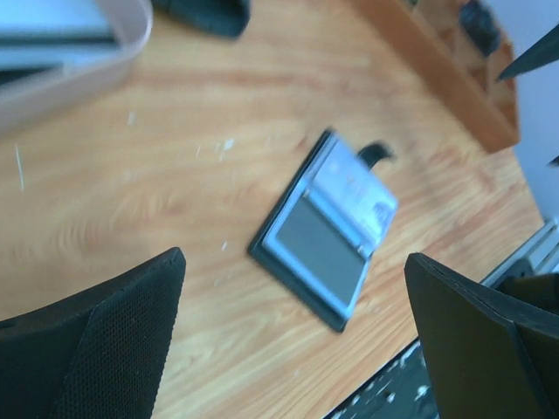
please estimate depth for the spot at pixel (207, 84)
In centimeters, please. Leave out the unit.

29.2

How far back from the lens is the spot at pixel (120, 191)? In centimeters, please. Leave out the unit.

23.0

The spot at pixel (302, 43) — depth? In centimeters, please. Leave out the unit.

37.7

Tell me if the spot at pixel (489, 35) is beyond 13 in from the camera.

yep

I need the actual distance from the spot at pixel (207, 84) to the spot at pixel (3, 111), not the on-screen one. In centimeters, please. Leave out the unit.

13.8

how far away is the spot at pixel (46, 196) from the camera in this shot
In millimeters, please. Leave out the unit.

207

